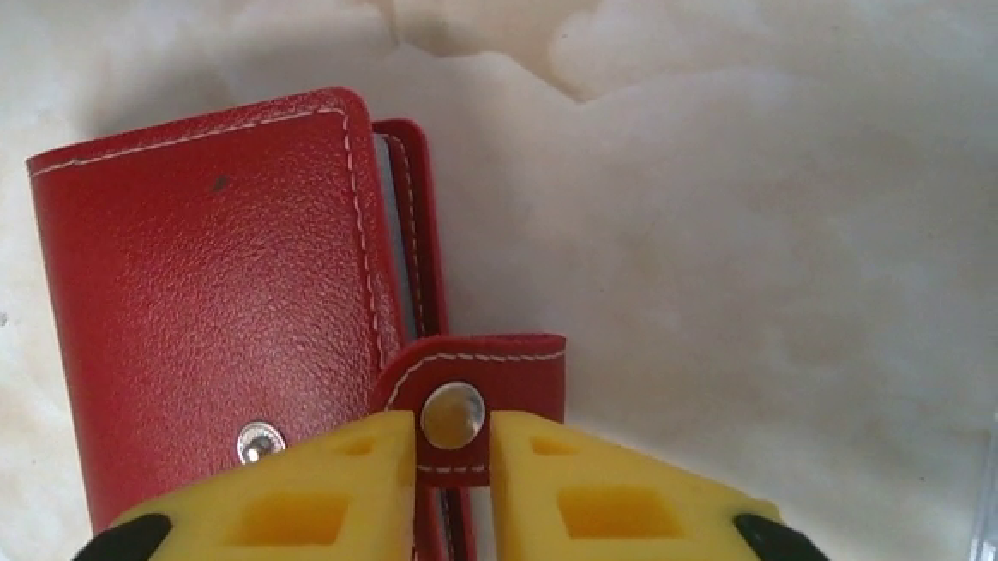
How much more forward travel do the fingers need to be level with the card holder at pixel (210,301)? ~2.0 cm
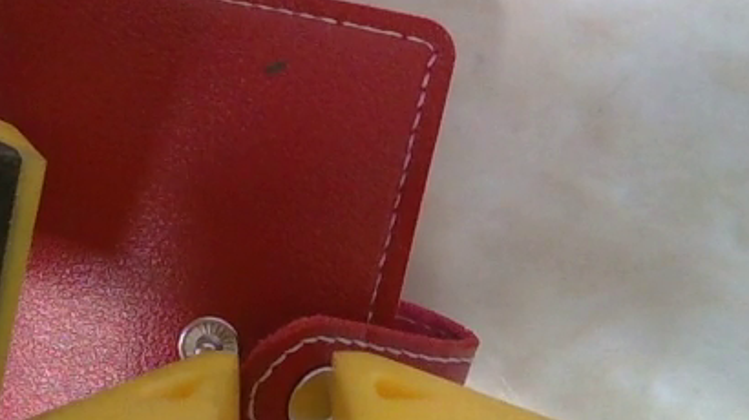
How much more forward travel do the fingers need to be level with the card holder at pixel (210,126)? ~2.2 cm
